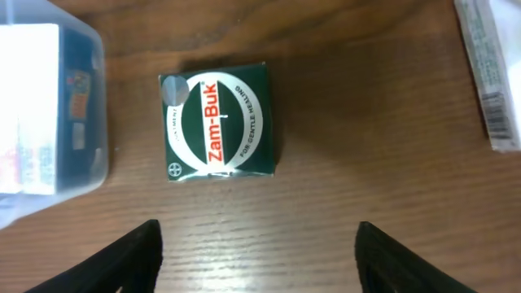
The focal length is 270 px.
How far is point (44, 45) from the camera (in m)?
0.148
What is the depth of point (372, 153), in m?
0.164
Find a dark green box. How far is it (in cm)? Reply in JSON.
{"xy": [217, 126], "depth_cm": 14.6}
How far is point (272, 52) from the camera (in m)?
0.168
